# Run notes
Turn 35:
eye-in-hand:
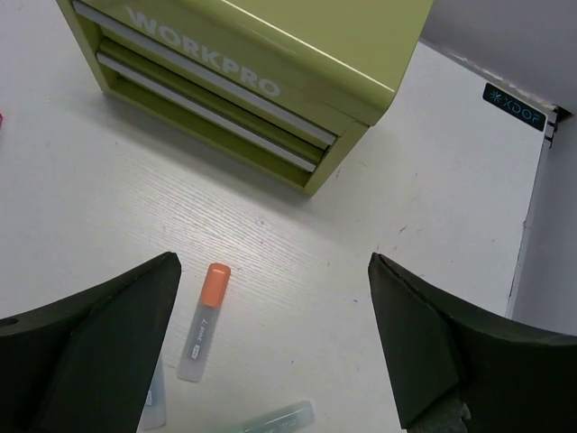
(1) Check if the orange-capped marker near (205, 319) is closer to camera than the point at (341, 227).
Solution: yes
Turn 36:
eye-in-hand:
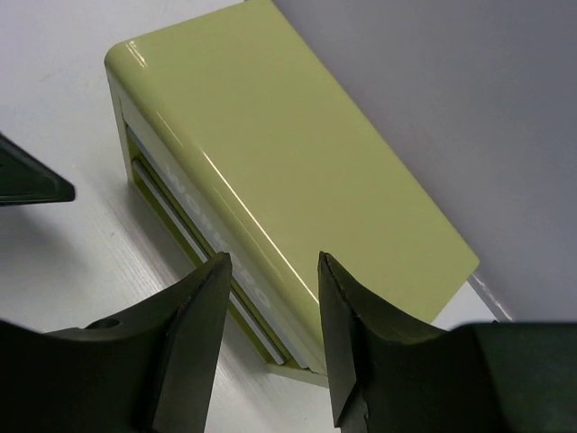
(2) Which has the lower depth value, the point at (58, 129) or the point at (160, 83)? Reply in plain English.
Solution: I'd say the point at (160, 83).
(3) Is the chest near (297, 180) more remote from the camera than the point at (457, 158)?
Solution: no
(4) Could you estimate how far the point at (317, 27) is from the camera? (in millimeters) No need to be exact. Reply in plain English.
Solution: Depth: 515 millimetres.
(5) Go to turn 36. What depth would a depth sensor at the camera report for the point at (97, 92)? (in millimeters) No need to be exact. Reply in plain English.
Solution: 431 millimetres.
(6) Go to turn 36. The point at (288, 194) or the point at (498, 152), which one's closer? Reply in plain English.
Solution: the point at (288, 194)
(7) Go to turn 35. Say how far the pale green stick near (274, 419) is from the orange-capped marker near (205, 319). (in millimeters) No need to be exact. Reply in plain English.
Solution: 125 millimetres or so.
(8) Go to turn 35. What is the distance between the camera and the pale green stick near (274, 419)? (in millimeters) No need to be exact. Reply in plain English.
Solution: 361 millimetres.
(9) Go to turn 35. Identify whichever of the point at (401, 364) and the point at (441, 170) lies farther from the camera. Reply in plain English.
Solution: The point at (441, 170).
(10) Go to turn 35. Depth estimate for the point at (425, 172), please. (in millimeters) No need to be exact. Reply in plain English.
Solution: Maybe 471 millimetres.
